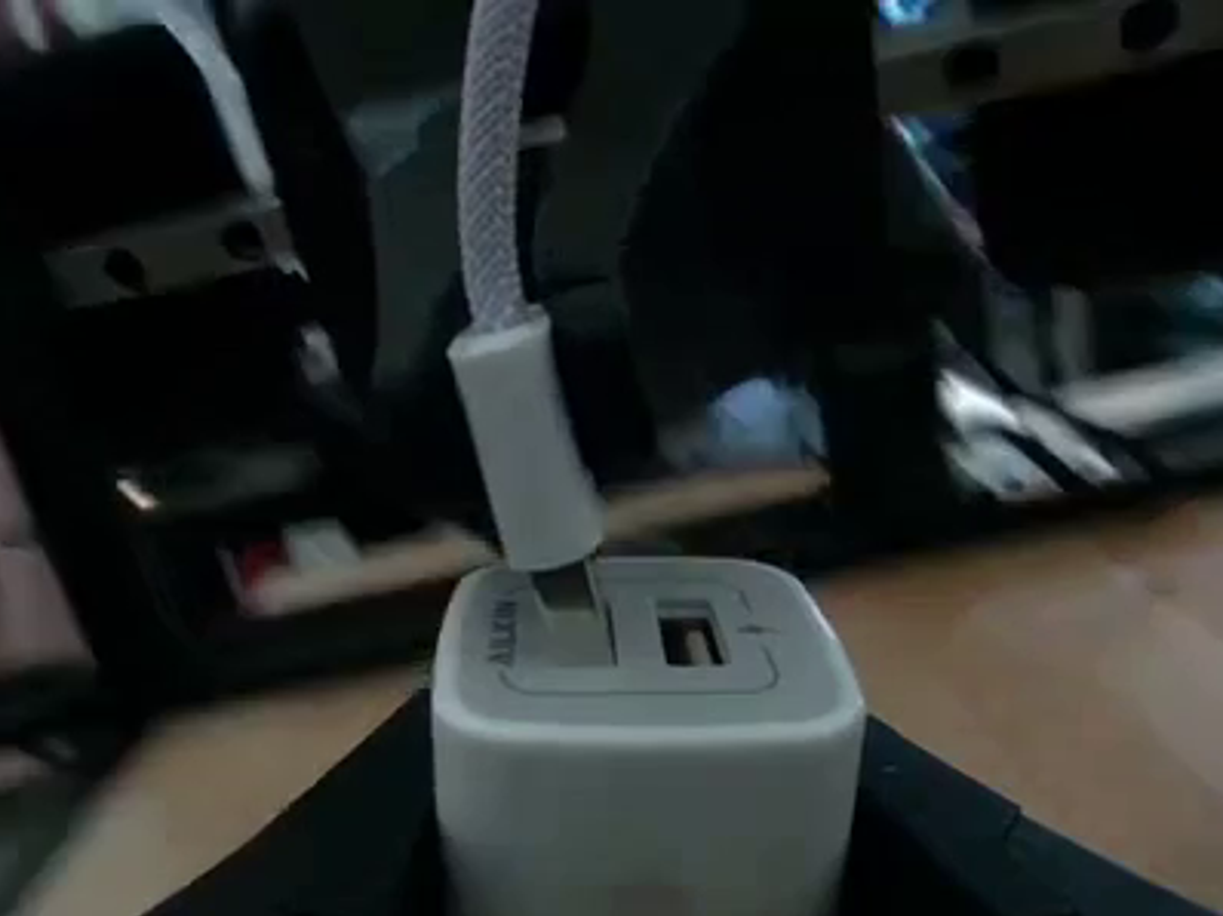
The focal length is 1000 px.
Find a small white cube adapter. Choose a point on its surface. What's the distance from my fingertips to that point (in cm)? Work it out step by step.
Where the fingertips would meet: pixel (615, 727), depth ≈ 10.9 cm
Small white cube adapter: pixel (643, 773), depth ≈ 7.4 cm
Forward = object depth - fingertip depth = 7.4 - 10.9 = -3.5 cm
Right of the fingertips ≈ -0.1 cm
Down from the fingertips ≈ -0.3 cm
Total distance = √(forward² + right² + down²) = √((-3.5)² + (-0.1)² + (-0.3)²) = 3.5 cm
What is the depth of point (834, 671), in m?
0.079
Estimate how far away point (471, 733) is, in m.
0.073
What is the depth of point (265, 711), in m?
0.489
